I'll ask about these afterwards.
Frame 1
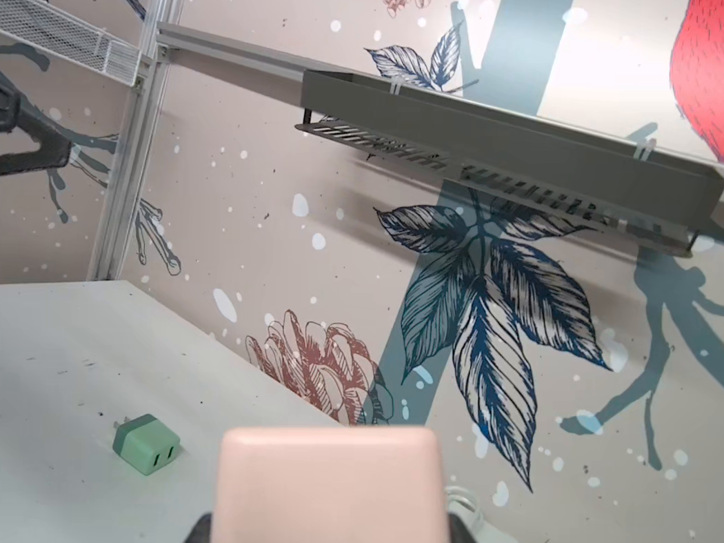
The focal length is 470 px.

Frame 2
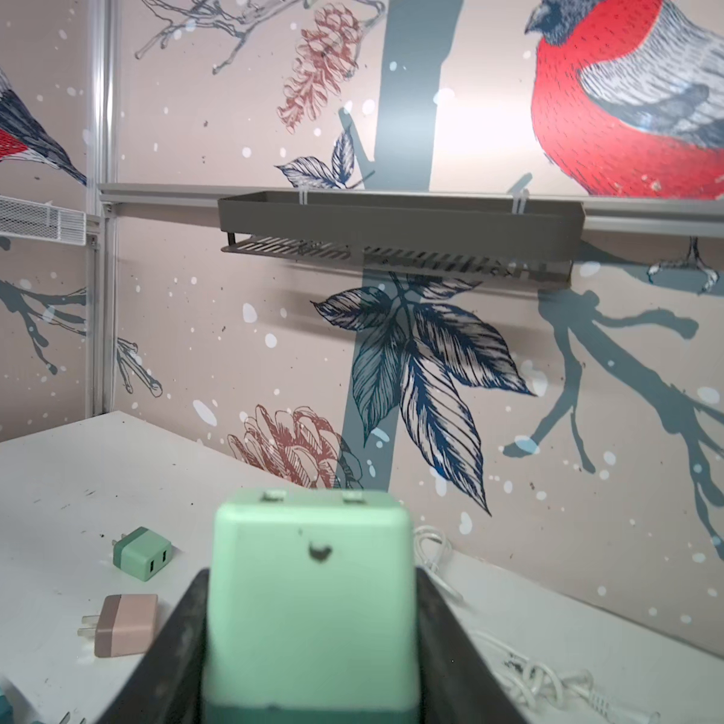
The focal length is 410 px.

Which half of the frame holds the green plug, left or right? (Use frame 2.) Left
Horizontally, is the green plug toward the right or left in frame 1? Left
